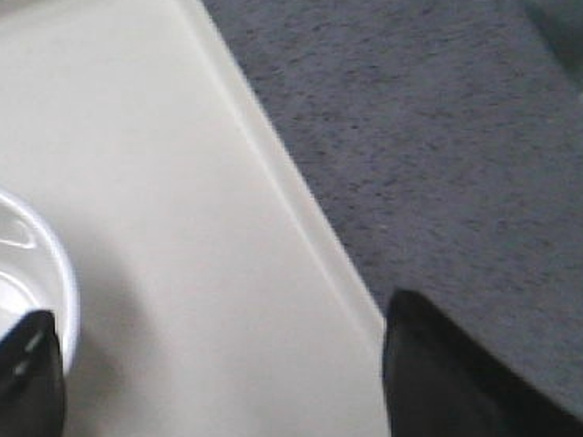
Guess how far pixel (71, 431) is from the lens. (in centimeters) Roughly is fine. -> 31 cm from the camera.
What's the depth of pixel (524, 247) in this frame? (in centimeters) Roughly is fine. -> Roughly 39 cm.
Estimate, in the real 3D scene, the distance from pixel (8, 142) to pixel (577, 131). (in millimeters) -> Around 282 mm, point to point.
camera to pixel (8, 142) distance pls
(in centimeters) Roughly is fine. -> The camera is 33 cm from pixel (8, 142).
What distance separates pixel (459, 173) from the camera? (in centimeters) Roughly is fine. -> It's roughly 39 cm from the lens.
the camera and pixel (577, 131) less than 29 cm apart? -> no
